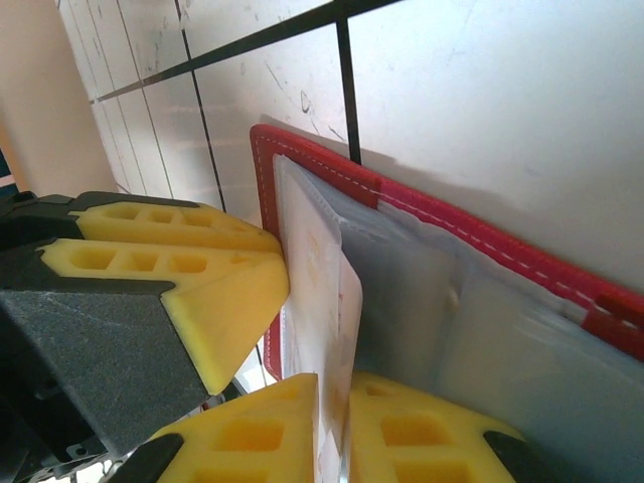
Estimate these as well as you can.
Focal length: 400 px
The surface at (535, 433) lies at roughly 0.06 m from the camera.
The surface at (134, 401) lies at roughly 0.10 m from the camera.
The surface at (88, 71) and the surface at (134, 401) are 0.43 m apart.
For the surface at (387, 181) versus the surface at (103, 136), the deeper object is the surface at (103, 136).
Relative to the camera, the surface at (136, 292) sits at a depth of 0.09 m.
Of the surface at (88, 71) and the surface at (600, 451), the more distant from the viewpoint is the surface at (88, 71).
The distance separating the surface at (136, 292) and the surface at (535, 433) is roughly 0.08 m.
